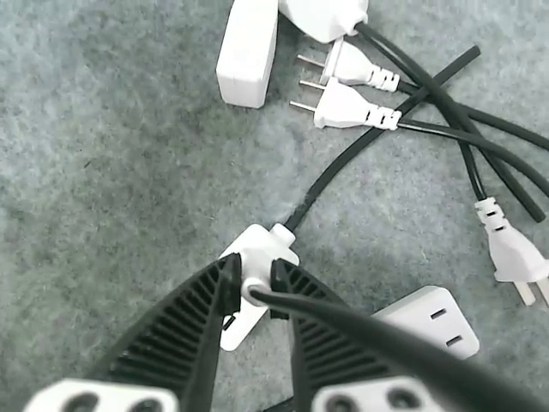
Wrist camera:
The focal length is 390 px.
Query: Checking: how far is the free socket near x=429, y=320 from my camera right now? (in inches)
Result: 6.3 inches
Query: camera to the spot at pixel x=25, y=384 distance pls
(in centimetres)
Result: 17.1 centimetres
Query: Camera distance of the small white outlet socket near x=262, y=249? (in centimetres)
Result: 16.3 centimetres
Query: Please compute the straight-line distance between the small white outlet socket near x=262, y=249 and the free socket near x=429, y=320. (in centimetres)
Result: 7.5 centimetres
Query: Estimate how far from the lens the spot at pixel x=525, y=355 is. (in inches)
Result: 7.0 inches
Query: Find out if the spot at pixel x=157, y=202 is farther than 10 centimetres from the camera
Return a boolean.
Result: true
